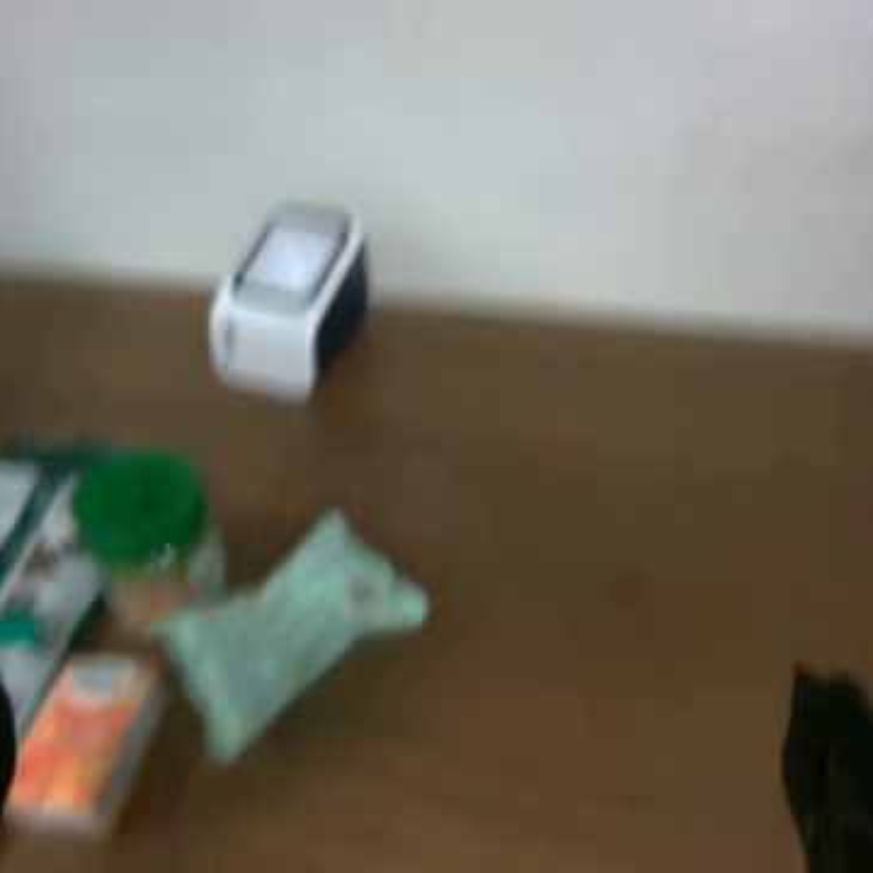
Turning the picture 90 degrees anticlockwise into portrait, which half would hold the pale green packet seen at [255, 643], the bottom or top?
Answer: Bottom.
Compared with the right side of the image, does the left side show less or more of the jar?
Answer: More.
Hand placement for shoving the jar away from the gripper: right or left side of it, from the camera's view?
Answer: Right.
